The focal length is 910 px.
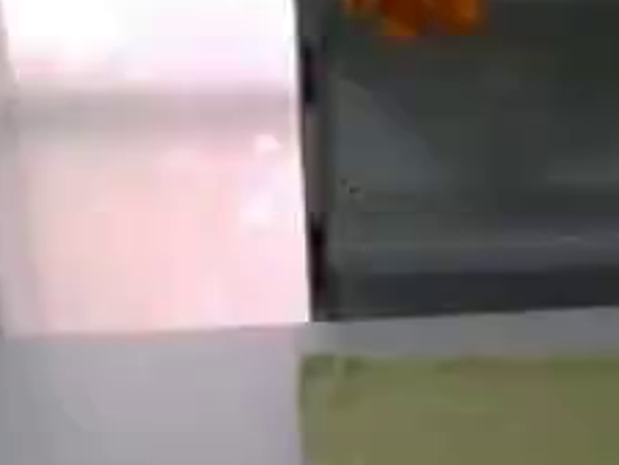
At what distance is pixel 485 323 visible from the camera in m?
0.691

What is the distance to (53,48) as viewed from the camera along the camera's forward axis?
179.4 centimetres

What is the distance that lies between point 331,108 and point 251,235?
1.168 feet

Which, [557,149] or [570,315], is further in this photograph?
[557,149]

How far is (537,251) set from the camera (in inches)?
48.72

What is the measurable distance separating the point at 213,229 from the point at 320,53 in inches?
17.89

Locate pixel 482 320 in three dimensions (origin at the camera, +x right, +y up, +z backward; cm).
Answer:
(13.5, -6.8, -69.2)

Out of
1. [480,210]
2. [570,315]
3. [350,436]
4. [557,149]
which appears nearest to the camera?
[350,436]

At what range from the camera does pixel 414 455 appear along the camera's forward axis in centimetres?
46.3

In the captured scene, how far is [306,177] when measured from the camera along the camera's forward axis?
62.04 inches

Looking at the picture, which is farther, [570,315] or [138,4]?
[138,4]

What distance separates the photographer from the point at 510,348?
0.629 meters

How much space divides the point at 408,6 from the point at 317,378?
71.9 cm

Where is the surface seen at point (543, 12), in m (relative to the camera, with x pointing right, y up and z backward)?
(0.398, 0.369, -1.542)

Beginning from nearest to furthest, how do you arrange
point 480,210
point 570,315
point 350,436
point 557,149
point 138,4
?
point 350,436 < point 570,315 < point 480,210 < point 557,149 < point 138,4

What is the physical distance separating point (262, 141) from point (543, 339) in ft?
3.944

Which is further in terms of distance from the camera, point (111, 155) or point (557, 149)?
point (111, 155)

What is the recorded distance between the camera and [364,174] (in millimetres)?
1599

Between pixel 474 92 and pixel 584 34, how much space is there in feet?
0.694

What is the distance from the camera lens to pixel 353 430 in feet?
1.639

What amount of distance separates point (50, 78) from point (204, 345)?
4.113 ft

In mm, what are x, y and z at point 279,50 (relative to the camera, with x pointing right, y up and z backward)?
(-49, 332, -1748)

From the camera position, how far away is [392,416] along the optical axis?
1.687ft
